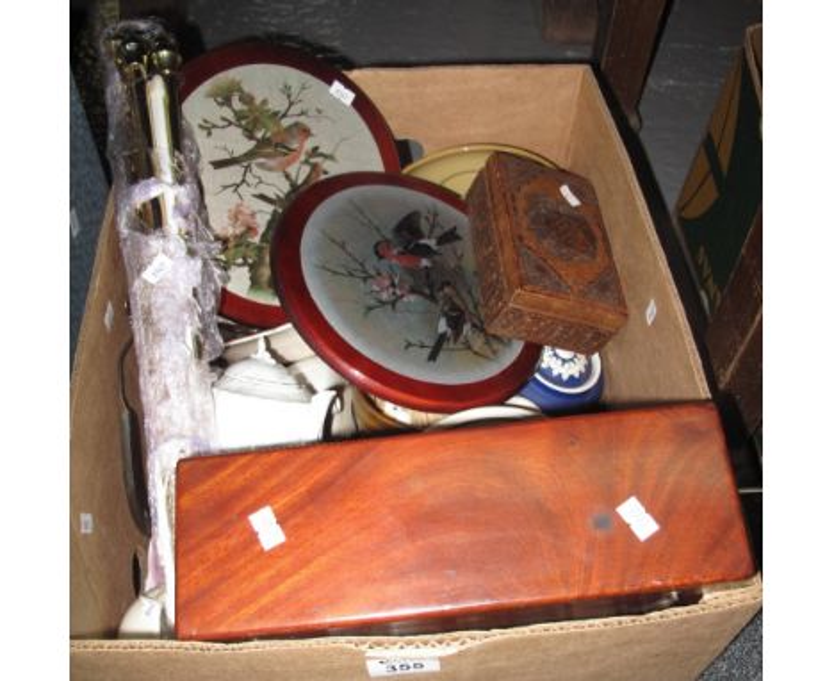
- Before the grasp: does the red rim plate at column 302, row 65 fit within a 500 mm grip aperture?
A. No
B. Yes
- B
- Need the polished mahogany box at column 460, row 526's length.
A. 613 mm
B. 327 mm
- B
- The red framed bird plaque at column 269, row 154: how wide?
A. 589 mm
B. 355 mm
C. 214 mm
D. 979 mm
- C
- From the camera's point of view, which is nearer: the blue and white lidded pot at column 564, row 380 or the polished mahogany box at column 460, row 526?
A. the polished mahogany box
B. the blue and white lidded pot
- A
